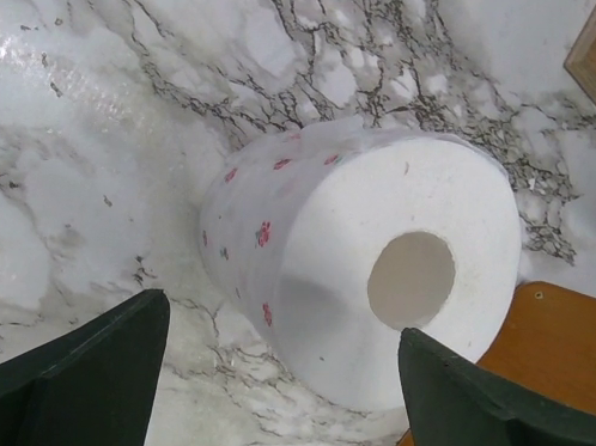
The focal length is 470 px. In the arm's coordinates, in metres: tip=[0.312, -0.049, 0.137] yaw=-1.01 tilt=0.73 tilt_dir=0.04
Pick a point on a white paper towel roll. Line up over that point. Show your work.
White paper towel roll: at (347, 233)
Where the gripper would land: (253, 321)
Offset right in the picture ≈ 0.030 m
Offset up in the picture ≈ 0.031 m
Picture right, in the arm's axes = (cos(yaw), sin(yaw)) = (cos(-1.01), sin(-1.01)) = (0.532, -0.847)
Picture up, in the arm's axes = (-sin(yaw), cos(yaw)) = (0.847, 0.532)
Move = offset right × picture right + offset up × picture up = 0.030 × (0.532, -0.847) + 0.031 × (0.847, 0.532) = (0.042, -0.009) m
Goal = tip + move = (0.312, -0.049) + (0.042, -0.009) = (0.354, -0.058) m
Distance to move = √(0.042² + (-0.009)²) = 0.043 m
Lined up already (within 0.02 m)? 0.043 ≥ 0.02, so no
